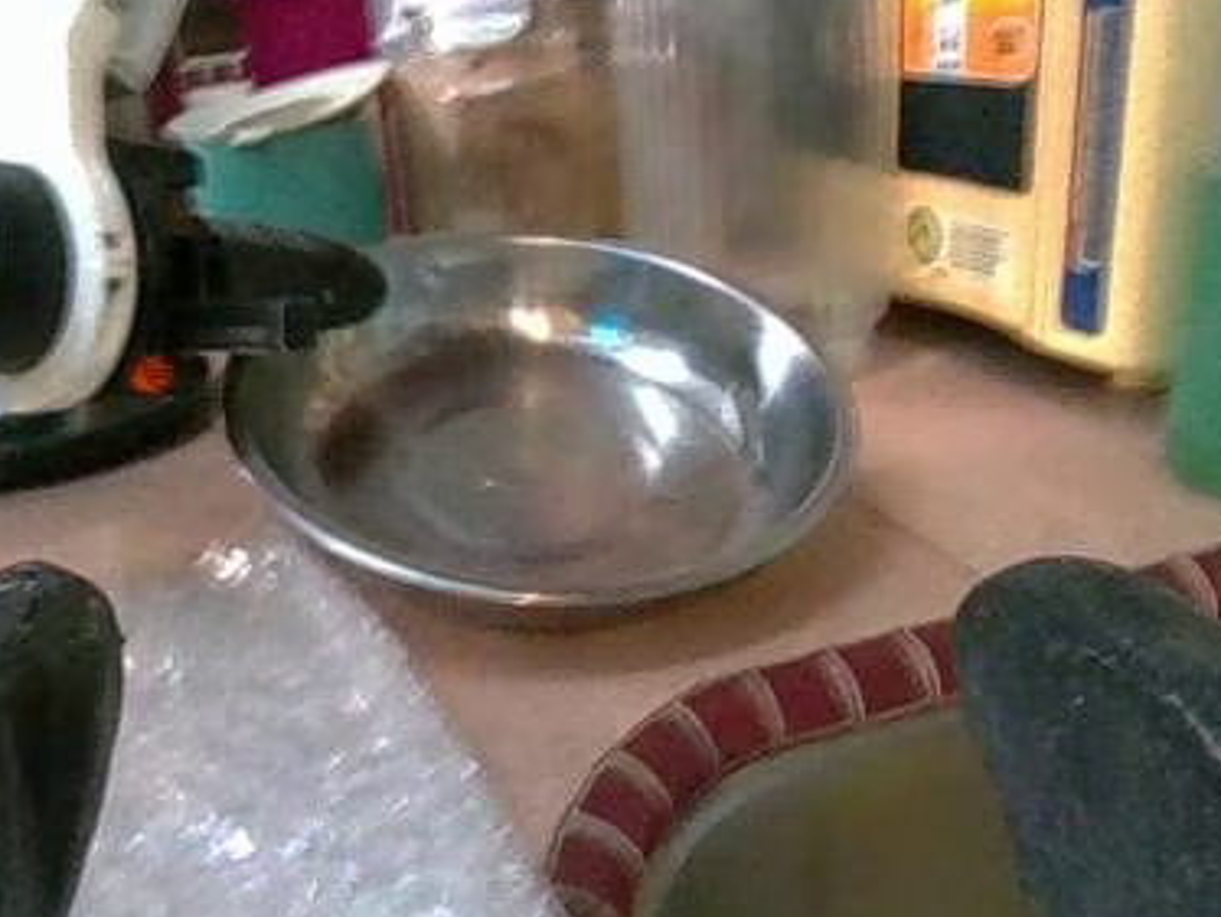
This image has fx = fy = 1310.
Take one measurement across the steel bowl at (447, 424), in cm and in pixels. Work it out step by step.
Physical size ≈ 15.7 cm
Endpoints: (226, 417), (852, 437)
Size in pixels = √((852 − 226)² + (437 − 417)²) = 626 px
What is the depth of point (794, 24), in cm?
41.4
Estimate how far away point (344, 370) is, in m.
0.37
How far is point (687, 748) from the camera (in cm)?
27.0
